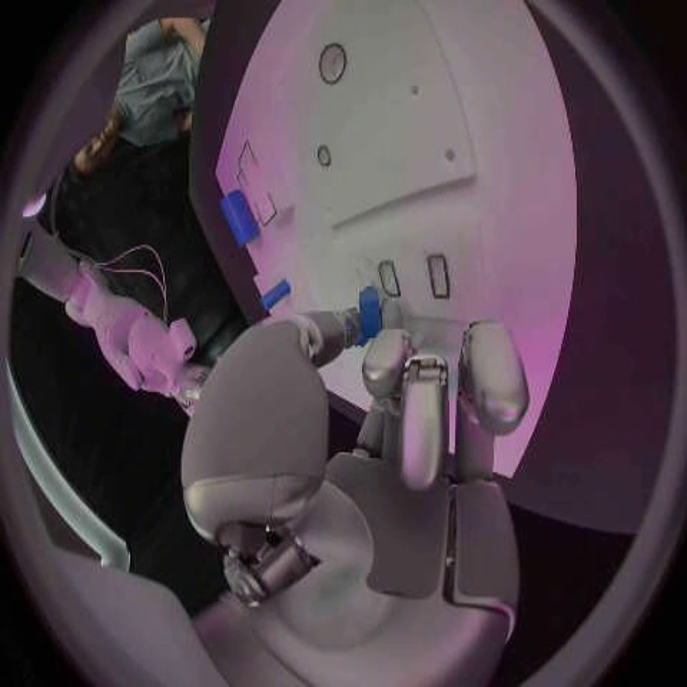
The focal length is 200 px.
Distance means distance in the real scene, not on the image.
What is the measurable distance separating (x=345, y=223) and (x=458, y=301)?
0.311ft

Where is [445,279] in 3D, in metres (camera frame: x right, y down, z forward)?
(0.060, -0.031, 0.107)

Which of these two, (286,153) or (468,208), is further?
(286,153)

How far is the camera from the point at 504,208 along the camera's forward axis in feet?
0.23

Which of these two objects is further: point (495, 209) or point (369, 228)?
point (369, 228)

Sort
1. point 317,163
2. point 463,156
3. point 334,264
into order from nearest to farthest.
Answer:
1. point 463,156
2. point 317,163
3. point 334,264

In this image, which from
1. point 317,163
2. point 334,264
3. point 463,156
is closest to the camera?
point 463,156

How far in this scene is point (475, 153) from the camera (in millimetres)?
64

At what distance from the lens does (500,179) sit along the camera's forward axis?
0.06 m

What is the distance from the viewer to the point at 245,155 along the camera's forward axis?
0.14 meters

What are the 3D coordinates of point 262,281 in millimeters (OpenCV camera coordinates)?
(-136, -83, 298)

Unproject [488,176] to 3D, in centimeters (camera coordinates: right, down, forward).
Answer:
(6.9, -6.5, 6.6)

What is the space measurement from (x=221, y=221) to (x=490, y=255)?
1.477 ft

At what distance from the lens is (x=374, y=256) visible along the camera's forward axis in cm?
13.7

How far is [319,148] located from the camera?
110mm

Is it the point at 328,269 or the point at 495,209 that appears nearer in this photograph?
the point at 495,209

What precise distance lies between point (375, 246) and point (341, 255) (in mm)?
41

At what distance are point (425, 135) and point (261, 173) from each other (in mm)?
146

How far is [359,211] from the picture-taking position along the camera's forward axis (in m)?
0.12

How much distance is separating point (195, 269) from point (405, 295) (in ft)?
3.17

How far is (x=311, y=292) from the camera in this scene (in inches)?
8.82

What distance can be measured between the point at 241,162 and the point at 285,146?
0.06 meters

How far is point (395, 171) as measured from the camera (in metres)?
0.09
